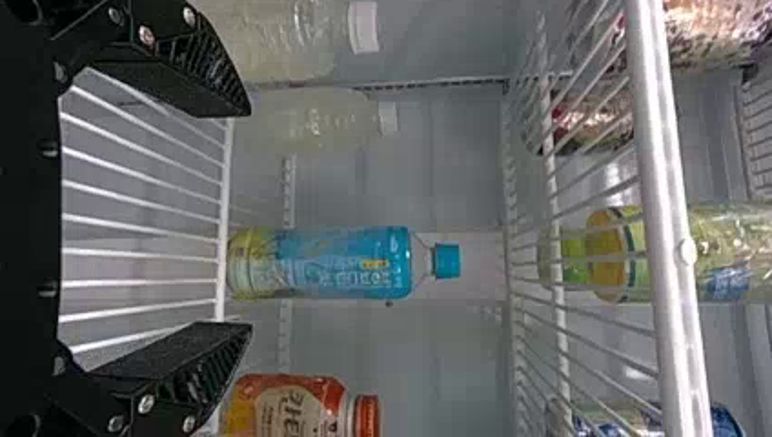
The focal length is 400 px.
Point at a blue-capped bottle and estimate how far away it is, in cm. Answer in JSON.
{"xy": [363, 263], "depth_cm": 32.5}
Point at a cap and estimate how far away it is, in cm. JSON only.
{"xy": [446, 250], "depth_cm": 34.3}
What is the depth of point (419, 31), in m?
0.399
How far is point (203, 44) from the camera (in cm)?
14.5
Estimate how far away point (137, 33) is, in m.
0.113
